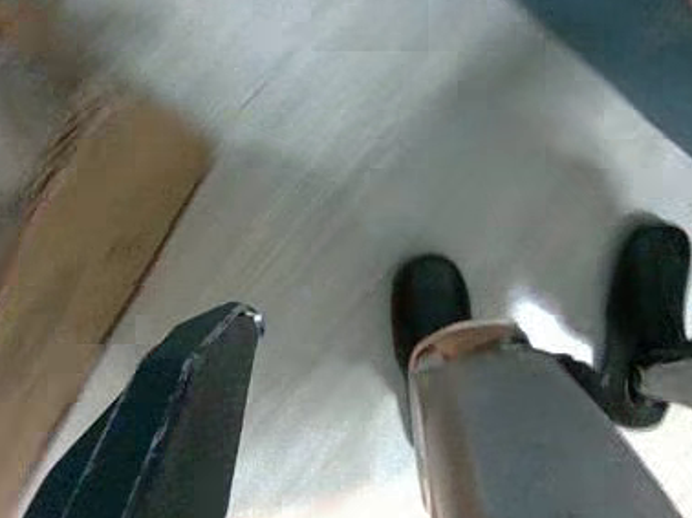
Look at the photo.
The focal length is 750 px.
point x=273, y=388 further than 1 m from cam
Answer yes or no.
Answer:
No.
Distance of point x=242, y=61 from the lens (meters)? Reply in plain English.
Answer:
0.635 m, roughly.
distance camera point x=301, y=116
[meters] Reply in plain English.
Answer:
Estimated at 0.641 m.
How far from the camera would you say point x=647, y=185 is (meters)? Reply in plain English.
Answer:
0.649 m from the camera.
Tell me the distance between the camera and point x=152, y=70. [meters] Reply in plain English.
Answer:
About 0.633 m.
